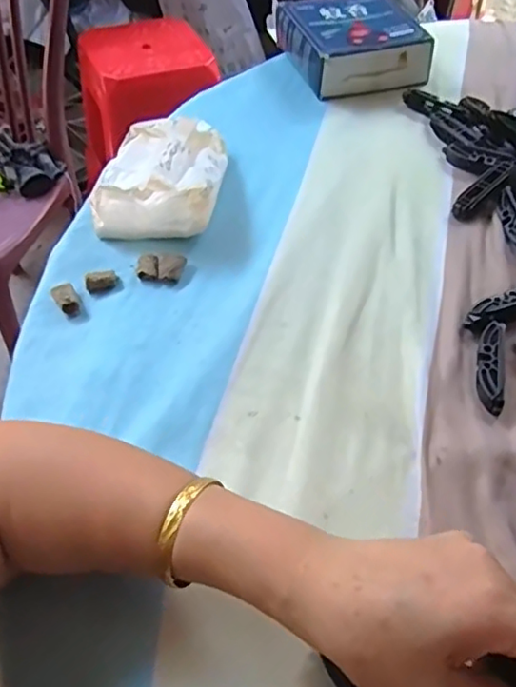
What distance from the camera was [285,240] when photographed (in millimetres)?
520

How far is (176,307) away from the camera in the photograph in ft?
1.562

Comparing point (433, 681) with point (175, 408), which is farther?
point (175, 408)

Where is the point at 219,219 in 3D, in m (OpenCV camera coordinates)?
(-0.034, -0.112, 0.542)

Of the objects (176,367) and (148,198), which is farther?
(148,198)

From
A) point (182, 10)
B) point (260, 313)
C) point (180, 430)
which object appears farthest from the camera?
point (182, 10)

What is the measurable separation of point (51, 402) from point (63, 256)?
159 millimetres

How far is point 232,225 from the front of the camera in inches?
21.22

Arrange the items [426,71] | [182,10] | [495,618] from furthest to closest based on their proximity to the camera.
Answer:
1. [182,10]
2. [426,71]
3. [495,618]

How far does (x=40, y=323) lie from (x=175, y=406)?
13.8cm

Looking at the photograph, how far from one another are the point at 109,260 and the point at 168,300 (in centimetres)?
7.4

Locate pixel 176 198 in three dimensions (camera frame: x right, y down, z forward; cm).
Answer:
(-6.6, -11.8, 49.2)

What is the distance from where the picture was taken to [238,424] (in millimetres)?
404

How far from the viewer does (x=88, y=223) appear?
54.2 cm

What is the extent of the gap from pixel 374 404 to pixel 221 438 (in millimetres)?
109

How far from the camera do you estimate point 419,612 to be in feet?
0.740

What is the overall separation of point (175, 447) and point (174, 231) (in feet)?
0.660

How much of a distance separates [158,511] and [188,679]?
98 millimetres

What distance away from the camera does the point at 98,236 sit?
0.529 m

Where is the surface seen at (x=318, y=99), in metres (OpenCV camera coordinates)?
(0.068, -0.275, 0.675)

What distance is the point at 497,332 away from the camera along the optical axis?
0.444 meters

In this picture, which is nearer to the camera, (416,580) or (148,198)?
(416,580)

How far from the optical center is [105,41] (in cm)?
155.4
